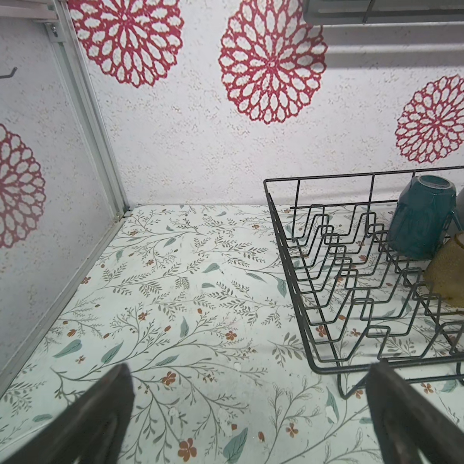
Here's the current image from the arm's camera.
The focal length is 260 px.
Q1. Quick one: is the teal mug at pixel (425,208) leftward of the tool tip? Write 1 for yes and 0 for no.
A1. 0

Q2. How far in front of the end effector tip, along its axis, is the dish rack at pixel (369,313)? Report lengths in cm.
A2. The dish rack at pixel (369,313): 21.6 centimeters.

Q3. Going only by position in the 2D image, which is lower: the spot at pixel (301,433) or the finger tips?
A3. The spot at pixel (301,433) is lower in the 2D image.

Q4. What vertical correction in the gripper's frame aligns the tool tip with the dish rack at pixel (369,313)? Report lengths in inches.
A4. The up/down move of the end effector in its own frame that lines it up with the dish rack at pixel (369,313) is 7.0 inches down.

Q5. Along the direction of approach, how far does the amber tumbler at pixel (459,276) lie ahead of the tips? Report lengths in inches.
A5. Roughly 8.6 inches.

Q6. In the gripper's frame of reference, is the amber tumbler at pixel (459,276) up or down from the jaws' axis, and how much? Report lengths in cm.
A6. The up/down move of the end effector in its own frame that lines it up with the amber tumbler at pixel (459,276) is 11.9 centimeters down.

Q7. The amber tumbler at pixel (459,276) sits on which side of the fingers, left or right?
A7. It's right for the amber tumbler at pixel (459,276).

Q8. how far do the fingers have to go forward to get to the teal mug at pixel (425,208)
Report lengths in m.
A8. Still 0.295 meters.

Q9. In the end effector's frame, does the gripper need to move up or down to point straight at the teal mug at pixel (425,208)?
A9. To aim directly at the teal mug at pixel (425,208), the end effector must shift, in its own frame, down.

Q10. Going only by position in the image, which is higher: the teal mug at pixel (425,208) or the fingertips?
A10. The teal mug at pixel (425,208) is higher in the image.

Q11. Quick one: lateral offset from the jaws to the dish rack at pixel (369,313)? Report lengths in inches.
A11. 6.3 inches to the right to line up with the dish rack at pixel (369,313).

